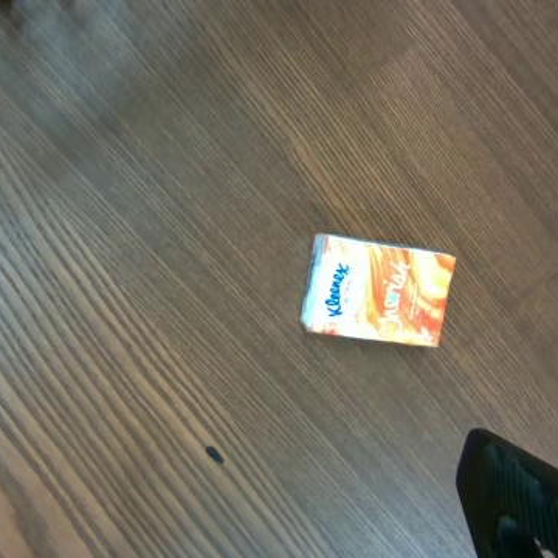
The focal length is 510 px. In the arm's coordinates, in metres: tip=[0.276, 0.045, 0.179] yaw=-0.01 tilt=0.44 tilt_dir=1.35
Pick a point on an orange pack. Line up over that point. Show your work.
Orange pack: at (378, 284)
Where the gripper would land: (175, 329)
Gap right in the image ≈ 0.107 m
Gap up in the image ≈ 0.028 m
Image right, in the arm's axes = (cos(yaw), sin(yaw)) = (cos(-0.01), sin(-0.01)) = (1.000, -0.010)
Image up, in the arm's axes = (-sin(yaw), cos(yaw)) = (0.010, 1.000)
Move = gap right * image right + gap up * image up = 0.107 * (1.000, -0.010) + 0.028 * (0.010, 1.000) = (0.107, 0.027) m
Target = tip + move = (0.276, 0.045) + (0.107, 0.027) = (0.383, 0.072) m
Length of the move = sqrt(0.107^2 + 0.027^2) = 0.110 m
Already lined up (within 0.02 m)? 0.110 >= 0.02, so no
